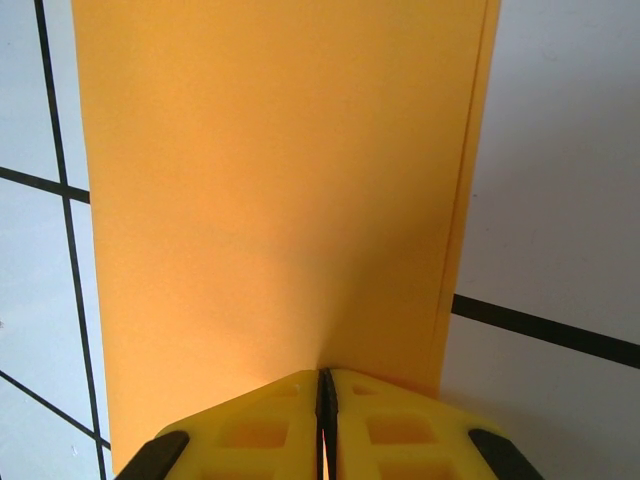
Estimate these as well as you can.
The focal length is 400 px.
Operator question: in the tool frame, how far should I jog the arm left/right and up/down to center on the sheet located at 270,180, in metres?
left: 0.013, up: 0.047
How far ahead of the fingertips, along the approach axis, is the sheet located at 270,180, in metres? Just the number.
0.014
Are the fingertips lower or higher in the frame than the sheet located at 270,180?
lower
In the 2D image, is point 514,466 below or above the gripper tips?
below
